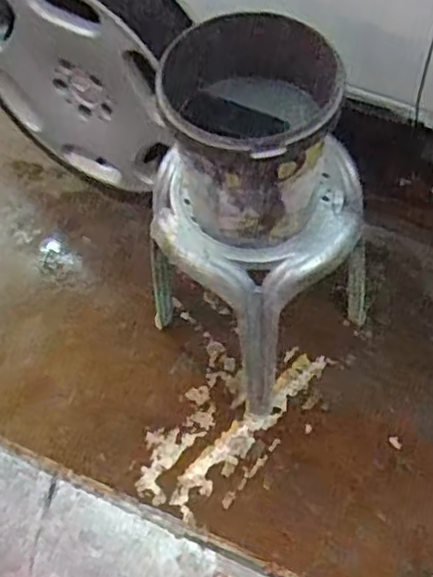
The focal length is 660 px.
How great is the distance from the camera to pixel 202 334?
52.57 inches

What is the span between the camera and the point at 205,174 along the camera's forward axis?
2.706ft

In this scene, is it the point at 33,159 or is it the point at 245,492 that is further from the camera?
the point at 33,159

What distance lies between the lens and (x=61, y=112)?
1.381 metres

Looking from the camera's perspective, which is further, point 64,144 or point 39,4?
point 64,144

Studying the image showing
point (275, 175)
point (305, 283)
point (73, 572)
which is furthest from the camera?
point (305, 283)

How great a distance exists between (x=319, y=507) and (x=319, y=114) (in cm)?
69.3

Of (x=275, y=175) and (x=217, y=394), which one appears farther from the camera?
(x=217, y=394)

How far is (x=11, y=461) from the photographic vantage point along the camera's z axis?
526mm

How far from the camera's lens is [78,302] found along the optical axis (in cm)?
136.8

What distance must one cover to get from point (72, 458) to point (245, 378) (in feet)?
1.147

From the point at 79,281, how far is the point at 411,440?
2.428 ft

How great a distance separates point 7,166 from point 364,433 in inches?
41.66

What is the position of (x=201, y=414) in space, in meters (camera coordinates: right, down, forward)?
(-0.029, 0.244, 1.268)

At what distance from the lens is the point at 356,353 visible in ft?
4.336

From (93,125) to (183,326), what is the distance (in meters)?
0.440

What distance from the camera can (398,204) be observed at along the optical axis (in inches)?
49.93

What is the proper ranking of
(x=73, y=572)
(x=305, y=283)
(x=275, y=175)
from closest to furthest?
(x=73, y=572) → (x=275, y=175) → (x=305, y=283)

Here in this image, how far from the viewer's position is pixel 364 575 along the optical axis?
113.3cm

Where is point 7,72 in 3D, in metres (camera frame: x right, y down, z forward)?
(-0.411, -0.425, 1.360)

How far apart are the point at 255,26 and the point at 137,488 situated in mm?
804

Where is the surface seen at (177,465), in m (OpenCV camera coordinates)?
(-0.073, 0.329, 1.220)

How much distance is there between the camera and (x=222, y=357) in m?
1.306
